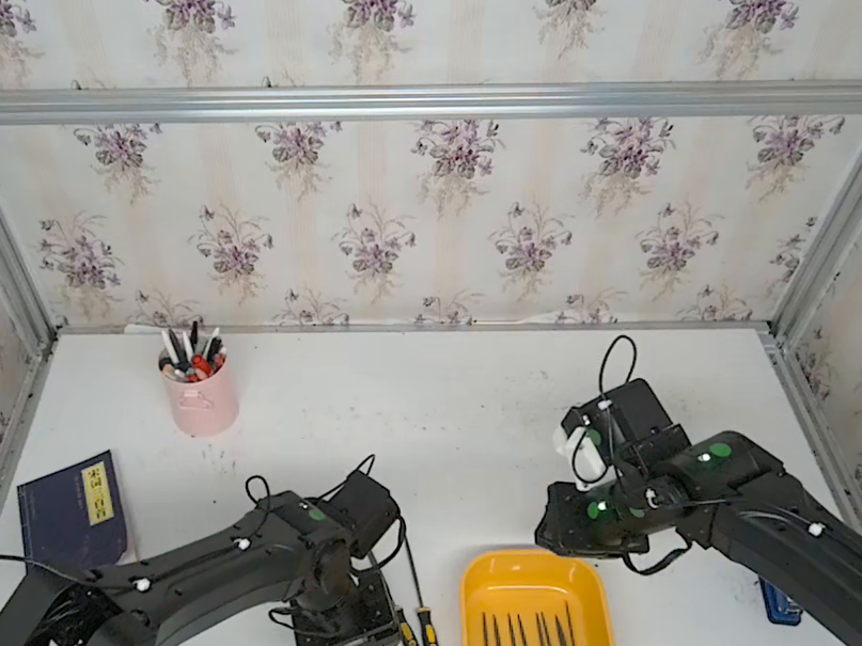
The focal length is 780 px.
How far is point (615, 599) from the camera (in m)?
0.942
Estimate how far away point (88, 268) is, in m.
1.183
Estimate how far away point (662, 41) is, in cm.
94.5
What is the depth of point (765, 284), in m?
1.224
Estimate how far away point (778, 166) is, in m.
1.068
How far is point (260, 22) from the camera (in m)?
0.914
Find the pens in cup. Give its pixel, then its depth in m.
(188, 358), 1.061 m
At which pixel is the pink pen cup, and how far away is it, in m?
(207, 406), 1.038 m
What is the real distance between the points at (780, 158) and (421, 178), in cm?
48.7
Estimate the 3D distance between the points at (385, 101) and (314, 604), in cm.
61.0
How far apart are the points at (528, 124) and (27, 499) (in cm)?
82.1
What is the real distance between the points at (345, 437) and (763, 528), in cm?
66.0
